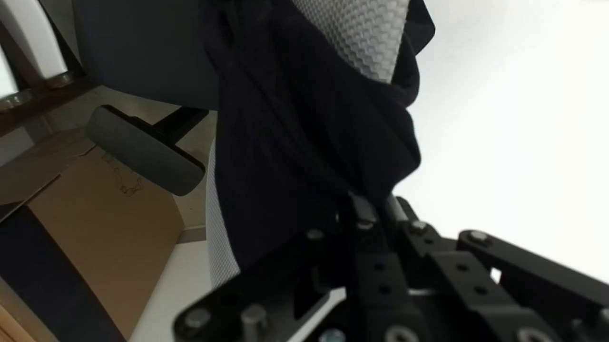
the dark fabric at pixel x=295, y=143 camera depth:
0.156 meters
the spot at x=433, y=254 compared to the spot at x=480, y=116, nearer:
The spot at x=433, y=254
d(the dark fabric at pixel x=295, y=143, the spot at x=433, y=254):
0.077 meters
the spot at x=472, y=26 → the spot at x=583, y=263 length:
0.489 meters
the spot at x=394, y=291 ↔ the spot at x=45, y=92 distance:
1.011 meters
